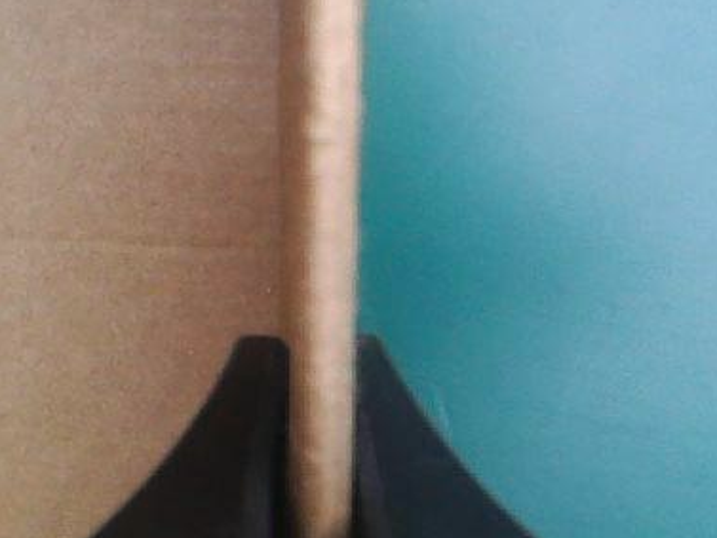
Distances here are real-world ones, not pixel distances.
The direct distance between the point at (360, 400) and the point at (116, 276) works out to 3.5 inches.
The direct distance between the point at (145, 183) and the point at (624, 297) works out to 3.6 inches.
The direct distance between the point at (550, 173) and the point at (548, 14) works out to 1.1 inches.
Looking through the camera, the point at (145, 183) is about 6.8 inches away.
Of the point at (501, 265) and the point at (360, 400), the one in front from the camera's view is the point at (360, 400).
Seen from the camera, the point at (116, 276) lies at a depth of 7.0 inches.
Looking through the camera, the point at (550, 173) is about 6.9 inches away.
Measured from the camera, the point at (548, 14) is 6.6 inches away.
